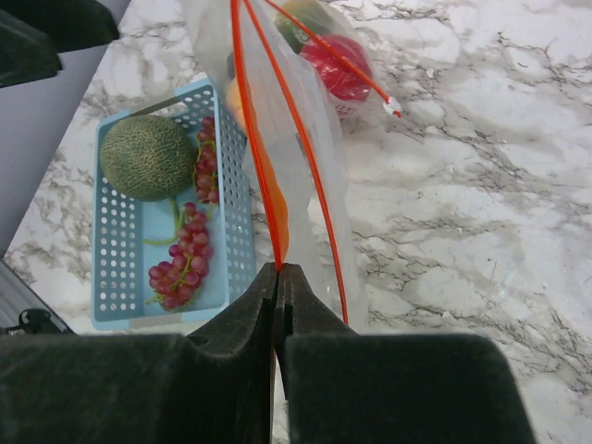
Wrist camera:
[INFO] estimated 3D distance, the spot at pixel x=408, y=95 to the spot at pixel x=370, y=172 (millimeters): 104
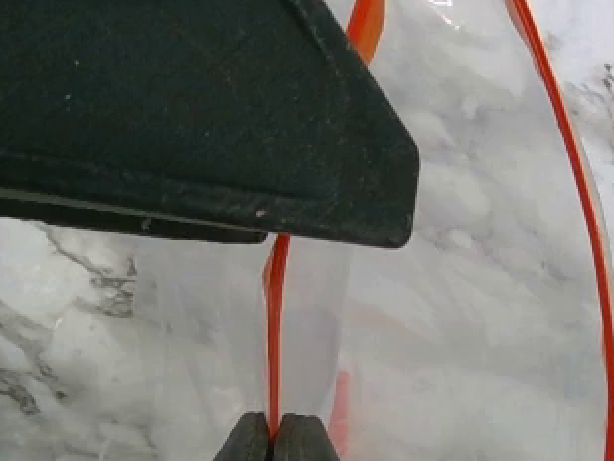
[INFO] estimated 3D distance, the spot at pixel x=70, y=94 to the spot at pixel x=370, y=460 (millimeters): 323
